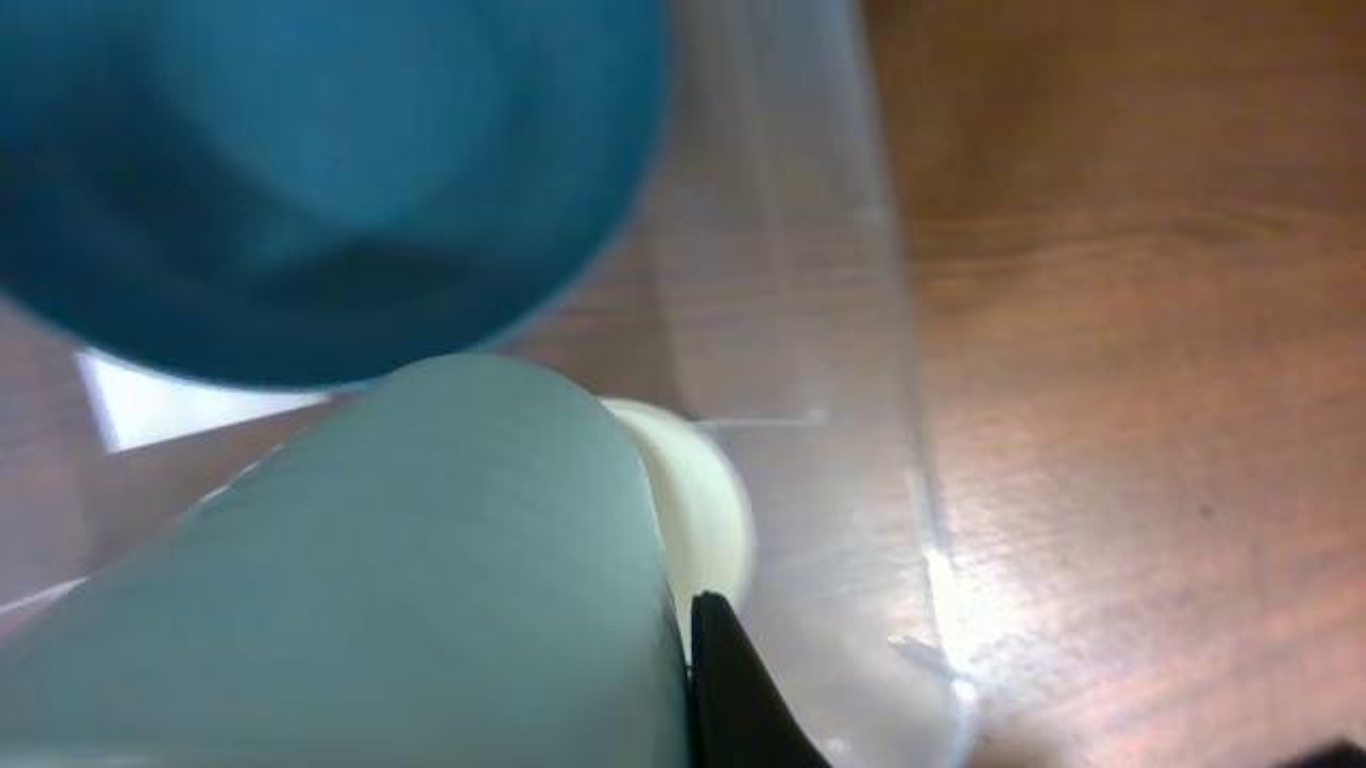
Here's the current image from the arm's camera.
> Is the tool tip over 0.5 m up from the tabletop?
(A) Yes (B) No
(B)
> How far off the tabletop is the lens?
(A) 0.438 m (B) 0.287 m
(B)
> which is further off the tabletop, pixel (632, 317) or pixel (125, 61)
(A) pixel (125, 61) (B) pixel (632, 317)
(A)
